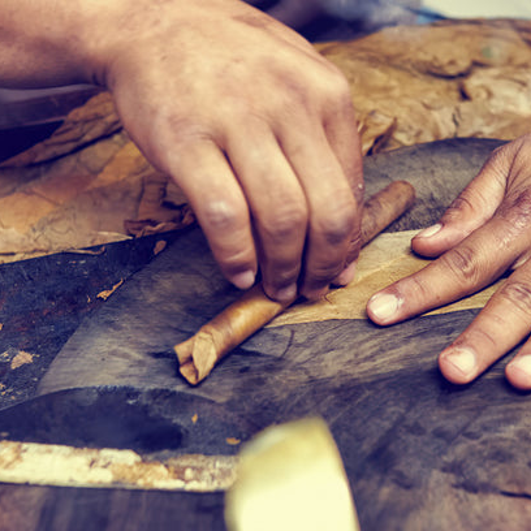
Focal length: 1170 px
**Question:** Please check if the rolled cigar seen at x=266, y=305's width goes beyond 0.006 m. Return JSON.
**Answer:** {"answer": true}

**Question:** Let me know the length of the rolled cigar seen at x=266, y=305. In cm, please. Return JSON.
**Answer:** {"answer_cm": 15}

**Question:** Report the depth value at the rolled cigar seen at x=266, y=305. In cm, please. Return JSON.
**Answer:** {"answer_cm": 58}

